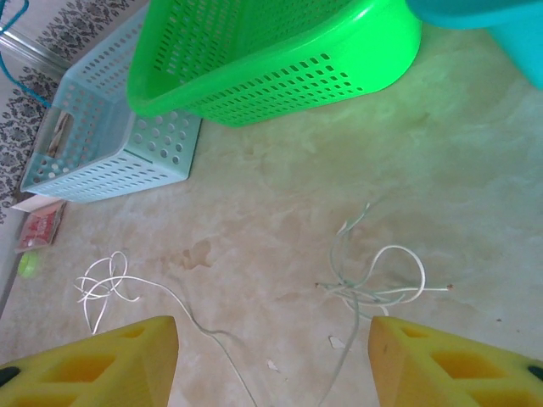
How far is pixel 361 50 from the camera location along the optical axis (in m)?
0.192

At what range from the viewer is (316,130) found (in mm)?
273

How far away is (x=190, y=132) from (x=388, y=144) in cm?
22.3

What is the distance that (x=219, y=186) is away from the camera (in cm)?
32.7

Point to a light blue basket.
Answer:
(110, 153)

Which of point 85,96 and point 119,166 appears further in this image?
point 85,96

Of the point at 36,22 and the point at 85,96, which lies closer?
the point at 85,96

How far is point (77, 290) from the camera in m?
0.442

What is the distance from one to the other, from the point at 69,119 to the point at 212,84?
0.425 metres

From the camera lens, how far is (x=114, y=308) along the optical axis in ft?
1.221

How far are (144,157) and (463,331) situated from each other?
0.943ft

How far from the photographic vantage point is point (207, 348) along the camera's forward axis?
268 millimetres

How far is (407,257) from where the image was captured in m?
0.196

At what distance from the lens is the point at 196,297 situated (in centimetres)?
29.5

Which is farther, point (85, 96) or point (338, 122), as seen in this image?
point (85, 96)

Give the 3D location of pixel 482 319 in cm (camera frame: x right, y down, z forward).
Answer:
(10.4, 5.6, 16.4)

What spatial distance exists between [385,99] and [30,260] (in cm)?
62.7

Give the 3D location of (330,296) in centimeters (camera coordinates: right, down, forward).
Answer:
(3.8, 5.8, 21.8)
